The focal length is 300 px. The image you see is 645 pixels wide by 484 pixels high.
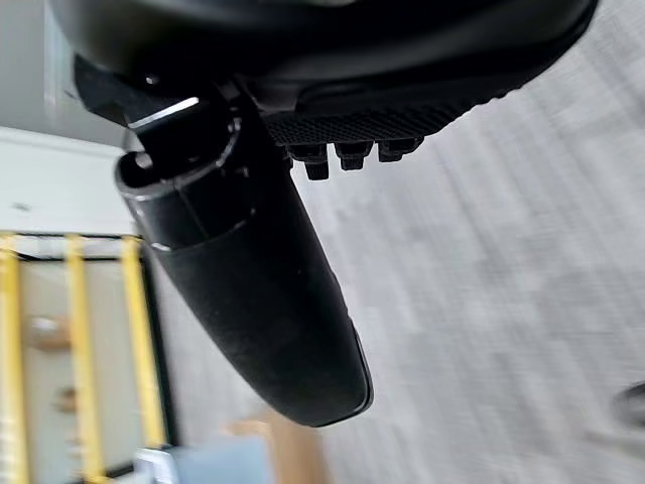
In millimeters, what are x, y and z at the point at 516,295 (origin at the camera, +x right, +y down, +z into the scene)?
(374, 84, 577)

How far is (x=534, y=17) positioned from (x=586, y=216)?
60.6 cm

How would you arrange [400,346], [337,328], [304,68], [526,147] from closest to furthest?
[304,68] < [337,328] < [526,147] < [400,346]

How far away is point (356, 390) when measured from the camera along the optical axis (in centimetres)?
8.2

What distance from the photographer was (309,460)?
3.231 ft

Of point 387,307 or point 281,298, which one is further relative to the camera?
point 387,307

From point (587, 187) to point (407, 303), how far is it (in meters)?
0.425

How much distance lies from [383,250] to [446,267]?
188 mm

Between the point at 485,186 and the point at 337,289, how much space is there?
0.656 meters

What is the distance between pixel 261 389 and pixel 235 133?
5.8 cm

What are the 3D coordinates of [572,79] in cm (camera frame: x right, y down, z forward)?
(43.4, -29.6, 51.4)

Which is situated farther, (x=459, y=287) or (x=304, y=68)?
(x=459, y=287)

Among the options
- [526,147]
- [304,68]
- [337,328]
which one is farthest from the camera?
[526,147]

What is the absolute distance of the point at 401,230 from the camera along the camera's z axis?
0.788 m

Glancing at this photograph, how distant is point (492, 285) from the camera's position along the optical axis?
0.613 meters

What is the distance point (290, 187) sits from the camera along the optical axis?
0.205ft

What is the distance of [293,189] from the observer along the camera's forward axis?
0.210ft

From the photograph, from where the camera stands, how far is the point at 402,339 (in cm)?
78.6

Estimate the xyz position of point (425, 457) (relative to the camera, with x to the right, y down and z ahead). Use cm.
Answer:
(26.1, 50.7, 74.7)

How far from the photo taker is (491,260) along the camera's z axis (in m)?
0.613

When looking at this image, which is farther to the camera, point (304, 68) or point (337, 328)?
point (337, 328)

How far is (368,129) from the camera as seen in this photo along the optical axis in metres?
0.064
